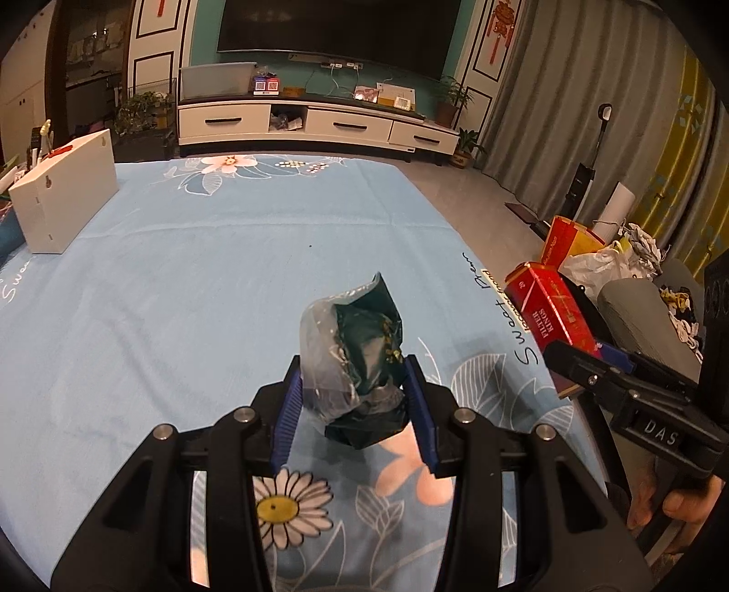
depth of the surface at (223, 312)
0.227 metres
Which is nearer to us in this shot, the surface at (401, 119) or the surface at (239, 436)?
the surface at (239, 436)
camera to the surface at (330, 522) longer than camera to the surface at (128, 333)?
no
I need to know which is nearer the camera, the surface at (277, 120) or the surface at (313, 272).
the surface at (313, 272)
